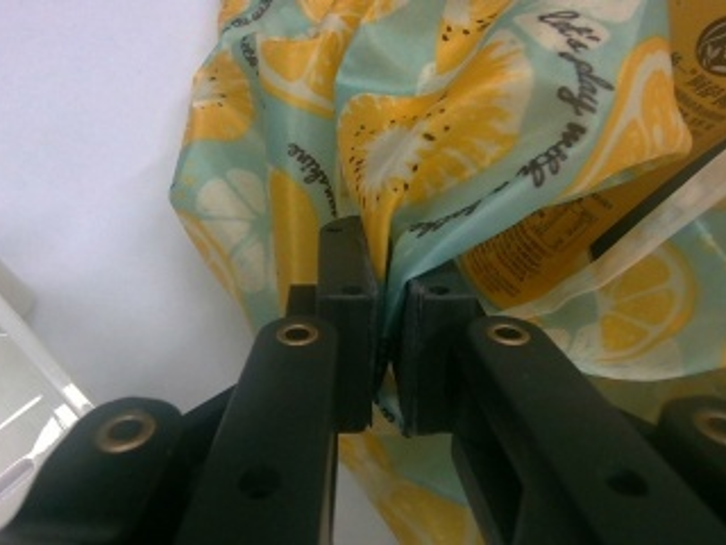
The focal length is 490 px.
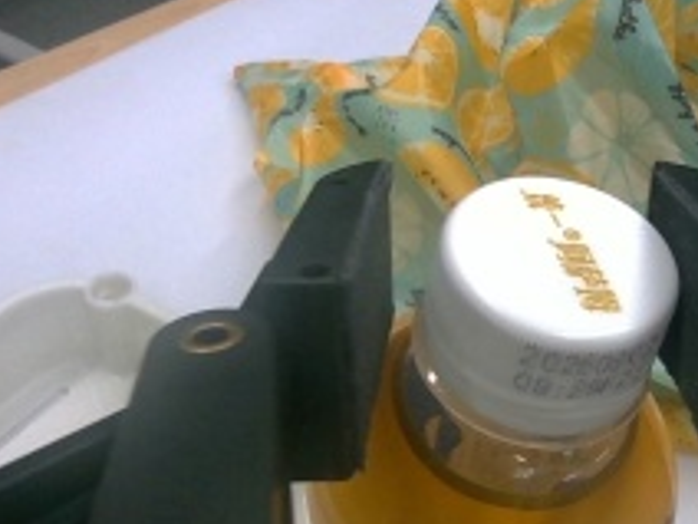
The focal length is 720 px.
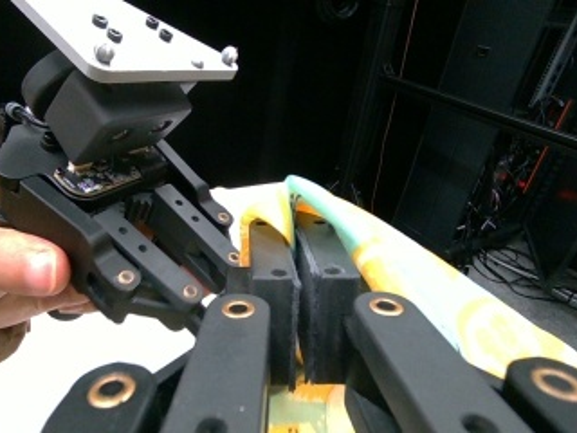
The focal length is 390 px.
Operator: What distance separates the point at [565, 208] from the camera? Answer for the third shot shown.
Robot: 163.0 cm from the camera.
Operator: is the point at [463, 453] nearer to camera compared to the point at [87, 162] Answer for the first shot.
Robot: Yes
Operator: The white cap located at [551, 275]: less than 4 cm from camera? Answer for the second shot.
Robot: No
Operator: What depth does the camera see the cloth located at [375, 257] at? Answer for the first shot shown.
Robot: About 9.5 cm.
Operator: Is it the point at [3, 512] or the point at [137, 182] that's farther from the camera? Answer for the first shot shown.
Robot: The point at [137, 182], it's more distant.
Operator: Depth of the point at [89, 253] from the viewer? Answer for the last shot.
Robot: The camera is 13.1 cm from the point at [89, 253].
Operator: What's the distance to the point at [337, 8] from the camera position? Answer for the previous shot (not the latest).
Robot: Close to 51.0 cm.
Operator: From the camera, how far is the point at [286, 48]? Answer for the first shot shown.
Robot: About 12.5 cm.
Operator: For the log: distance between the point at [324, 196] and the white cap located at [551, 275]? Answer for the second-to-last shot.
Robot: About 3.5 cm.
